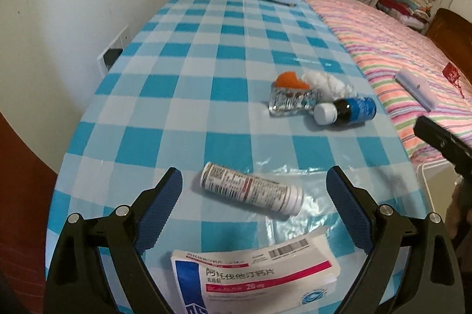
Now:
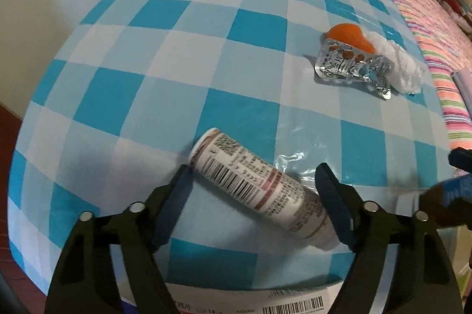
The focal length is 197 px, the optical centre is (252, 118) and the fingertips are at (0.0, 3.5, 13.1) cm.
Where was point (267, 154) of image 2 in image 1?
[249, 164]
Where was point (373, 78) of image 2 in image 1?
[313, 104]
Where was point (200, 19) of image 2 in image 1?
[189, 88]
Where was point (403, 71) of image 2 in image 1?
[333, 92]
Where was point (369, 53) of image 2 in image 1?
[305, 89]
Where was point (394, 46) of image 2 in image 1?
[326, 76]
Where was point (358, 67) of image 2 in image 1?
[300, 100]
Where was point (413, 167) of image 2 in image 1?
[360, 154]
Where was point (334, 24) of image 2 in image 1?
[279, 74]
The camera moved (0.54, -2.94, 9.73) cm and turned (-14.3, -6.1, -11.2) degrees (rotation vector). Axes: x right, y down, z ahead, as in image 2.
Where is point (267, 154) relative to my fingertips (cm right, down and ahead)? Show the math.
Match in image 1: (249, 164)
Lens distortion: small
Without the rotation = (249, 164) rotated by (14.3, 6.1, 11.2) degrees = (266, 115)
Shift in y = 115 - 154 = -39 px
Pixels from centre = 115 - 118 = -3 px
Depth = (focal length * move down - pixels from centre * move ahead) / shift = (197 * (-2.94) - (-3) * 9.73) / (-39) = (-579.18 - (-29.19)) / (-39) = -549.99 / (-39) = 14.1 cm
Right of the camera = (x - centre x) * depth / focal length = (267 - 252) * 14.1 / 197 = 1.1 cm
Down from the camera = (y - centre y) * depth / focal length = (154 - 118) * 14.1 / 197 = 2.6 cm
From the fingertips = (right, down, depth) - fingertips = (1.1, 2.6, 14.1) - (0.0, 3.5, 13.1) = (1.1, -0.9, 1.0) cm
Is that point where the fingertips would close? maybe
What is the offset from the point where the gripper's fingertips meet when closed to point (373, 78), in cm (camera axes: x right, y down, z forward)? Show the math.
Match in image 1: (313, 104)
Lens distortion: too large to triangulate
Depth by eye ≈ 17.9 cm
Right of the camera ≈ 12.9 cm
Down from the camera ≈ -4.4 cm
From the fingertips = (right, down, depth) - fingertips = (12.9, -4.4, 17.9) - (0.0, 3.5, 13.1) = (12.9, -7.9, 4.8) cm
Is that point where the fingertips would close? no
